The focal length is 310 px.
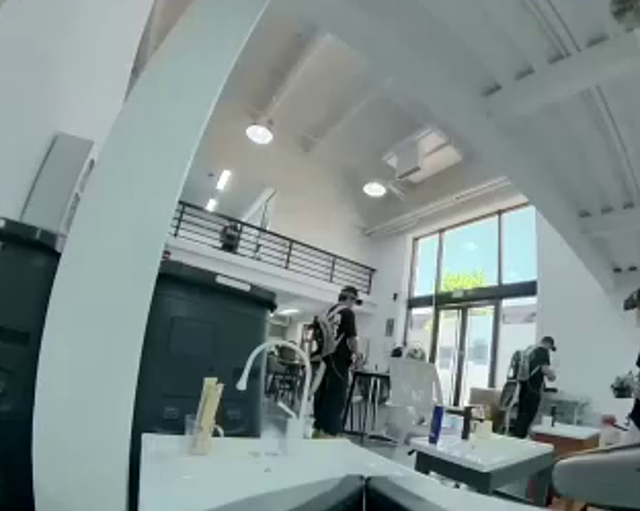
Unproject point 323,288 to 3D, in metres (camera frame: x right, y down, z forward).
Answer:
(0.061, 0.716, 6.868)

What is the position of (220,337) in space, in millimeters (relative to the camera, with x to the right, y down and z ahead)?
(-351, 274, 1042)

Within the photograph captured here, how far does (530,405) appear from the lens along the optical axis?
283.0 centimetres

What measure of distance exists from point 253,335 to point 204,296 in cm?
24.0

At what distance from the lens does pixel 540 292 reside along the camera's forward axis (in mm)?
4316

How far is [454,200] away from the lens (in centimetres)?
610.2

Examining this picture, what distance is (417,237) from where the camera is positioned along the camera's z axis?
7.335 m

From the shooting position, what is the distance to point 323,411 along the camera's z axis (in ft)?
9.152

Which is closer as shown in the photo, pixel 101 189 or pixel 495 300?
pixel 101 189

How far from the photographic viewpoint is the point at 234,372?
1.052 meters

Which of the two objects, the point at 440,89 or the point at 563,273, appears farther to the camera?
the point at 563,273

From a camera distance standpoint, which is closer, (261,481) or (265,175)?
(261,481)

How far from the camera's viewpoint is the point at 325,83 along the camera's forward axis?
206.60 inches

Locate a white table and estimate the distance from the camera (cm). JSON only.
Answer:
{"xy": [243, 468], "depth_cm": 69.0}

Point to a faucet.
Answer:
(306, 384)

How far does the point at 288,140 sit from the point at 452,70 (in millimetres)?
5574

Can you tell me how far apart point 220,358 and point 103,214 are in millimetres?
598

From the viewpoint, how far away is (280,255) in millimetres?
6729

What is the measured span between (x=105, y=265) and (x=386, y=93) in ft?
17.713
